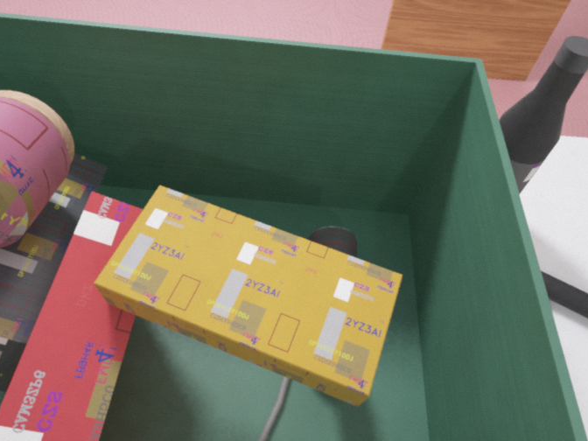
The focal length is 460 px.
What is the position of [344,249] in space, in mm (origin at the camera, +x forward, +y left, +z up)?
(469, -51, -30)

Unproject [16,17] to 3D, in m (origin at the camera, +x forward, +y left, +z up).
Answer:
(0.388, 0.235, 0.172)

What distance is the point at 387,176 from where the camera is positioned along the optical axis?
20.20 inches

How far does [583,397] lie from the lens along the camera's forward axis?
45.2cm

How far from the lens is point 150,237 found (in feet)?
1.015

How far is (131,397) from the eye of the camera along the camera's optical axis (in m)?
0.422

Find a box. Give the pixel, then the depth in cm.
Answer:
[255, 293], 29.5 cm

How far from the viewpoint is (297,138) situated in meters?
0.476

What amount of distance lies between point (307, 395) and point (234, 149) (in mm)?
261

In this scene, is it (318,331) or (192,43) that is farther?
(192,43)

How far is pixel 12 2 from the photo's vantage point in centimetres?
190.4

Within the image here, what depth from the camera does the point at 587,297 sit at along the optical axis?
48.9cm

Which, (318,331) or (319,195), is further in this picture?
(319,195)

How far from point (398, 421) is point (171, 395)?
0.211 metres

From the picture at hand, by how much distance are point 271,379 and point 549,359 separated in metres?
0.262

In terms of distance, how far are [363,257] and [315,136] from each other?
0.496ft

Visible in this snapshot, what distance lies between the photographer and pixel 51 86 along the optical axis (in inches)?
17.43
